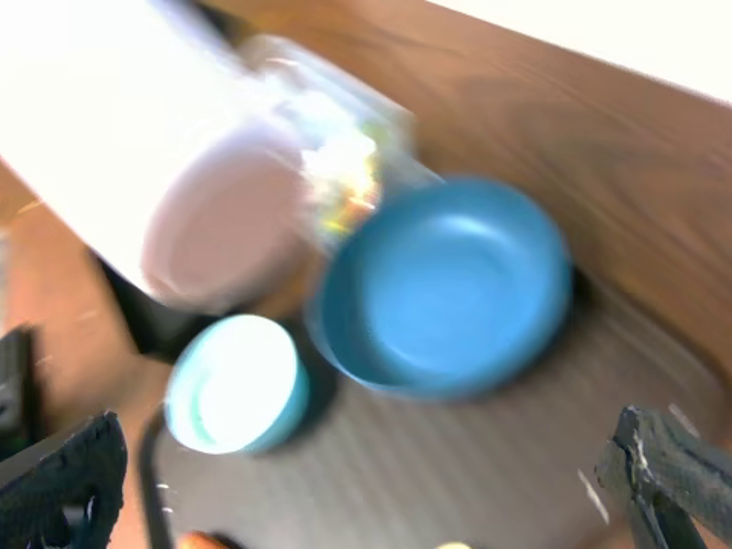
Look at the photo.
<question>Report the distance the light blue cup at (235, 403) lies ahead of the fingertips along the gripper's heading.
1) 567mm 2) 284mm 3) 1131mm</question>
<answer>2</answer>
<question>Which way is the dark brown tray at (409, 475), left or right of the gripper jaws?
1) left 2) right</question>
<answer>2</answer>
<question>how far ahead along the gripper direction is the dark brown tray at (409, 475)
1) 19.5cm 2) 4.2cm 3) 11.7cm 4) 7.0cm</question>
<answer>1</answer>
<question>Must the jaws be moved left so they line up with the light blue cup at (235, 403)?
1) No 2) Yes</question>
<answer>2</answer>
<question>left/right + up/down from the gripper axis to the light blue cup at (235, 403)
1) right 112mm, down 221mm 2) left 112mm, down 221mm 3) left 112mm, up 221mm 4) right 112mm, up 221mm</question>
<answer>2</answer>
